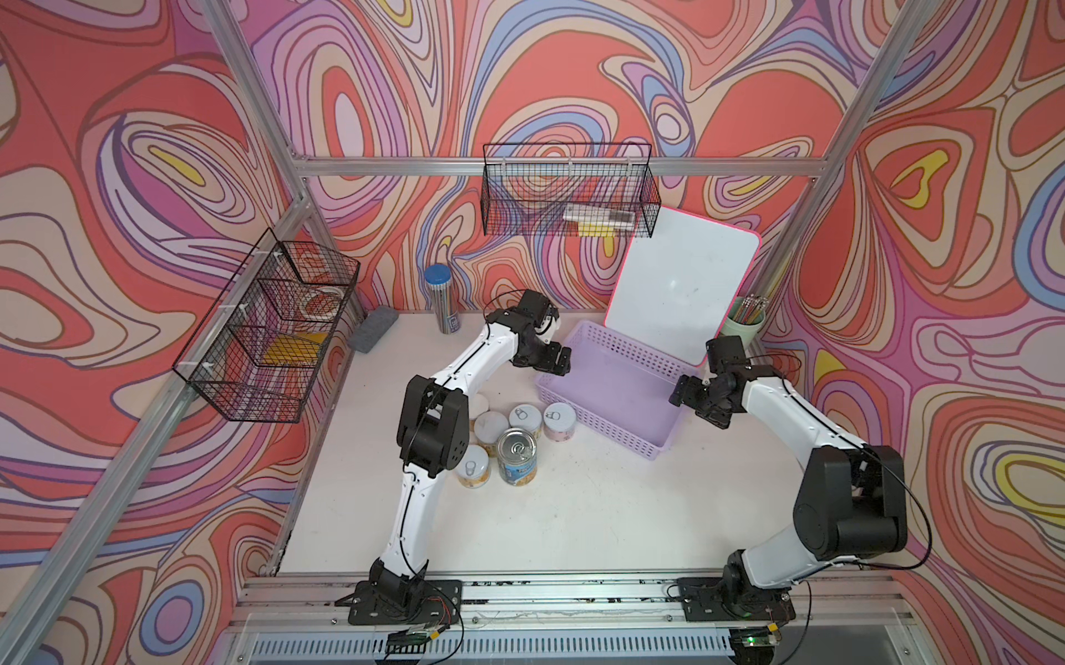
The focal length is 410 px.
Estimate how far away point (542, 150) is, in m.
0.910
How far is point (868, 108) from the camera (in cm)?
80.0
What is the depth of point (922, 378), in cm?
70.4
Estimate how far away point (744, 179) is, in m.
0.954
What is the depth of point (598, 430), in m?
0.956
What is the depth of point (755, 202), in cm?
100.1
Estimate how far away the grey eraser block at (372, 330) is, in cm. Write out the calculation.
Endpoints: (353, 349), (392, 310)
Actual span ≈ 15.8 cm
Apparent span = √((392 - 353)² + (349 - 310)²) = 55 px
Depth = focal length × actual span / apparent span = 410 × 15.8 / 55 = 117.8 cm
